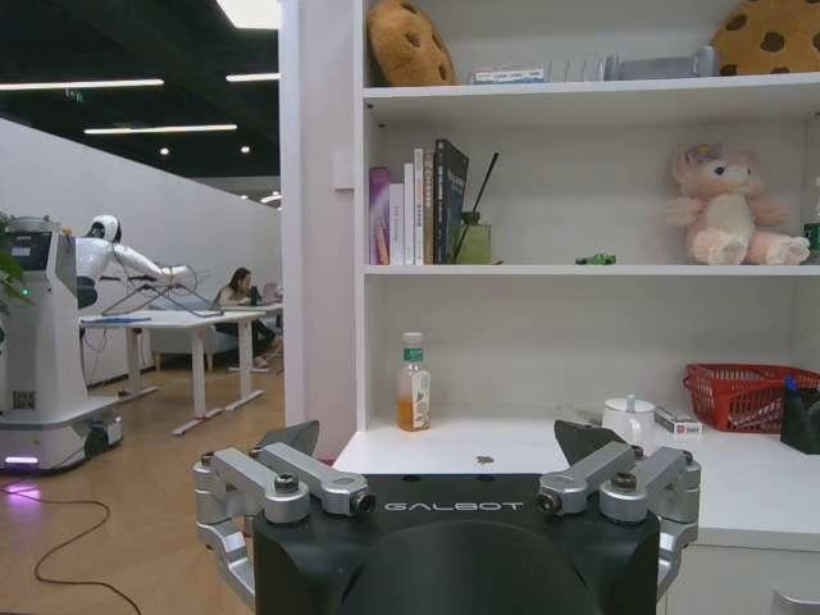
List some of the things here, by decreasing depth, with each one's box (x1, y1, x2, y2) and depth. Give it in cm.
- white desk: [79, 310, 264, 436]; 351.4 cm
- white robot: [0, 215, 190, 472]; 261.8 cm
- book: [434, 138, 469, 264]; 107.8 cm
- book: [369, 167, 391, 265]; 105.8 cm
- book: [390, 183, 405, 265]; 105.5 cm
- small green toy: [575, 252, 616, 265]; 105.4 cm
- pink plush toy: [666, 145, 810, 265]; 105.0 cm
- book: [413, 149, 424, 265]; 103.8 cm
- orange juice bottle: [397, 332, 430, 432]; 103.8 cm
- small white box: [655, 406, 702, 436]; 103.3 cm
- brown cookie pillow: [712, 0, 820, 76]; 102.0 cm
- red plastic basket: [684, 364, 820, 433]; 101.9 cm
- brown cookie pillow: [368, 0, 456, 86]; 97.1 cm
- white mug: [602, 395, 655, 454]; 86.6 cm
- white desk: [334, 414, 820, 552]; 76.2 cm

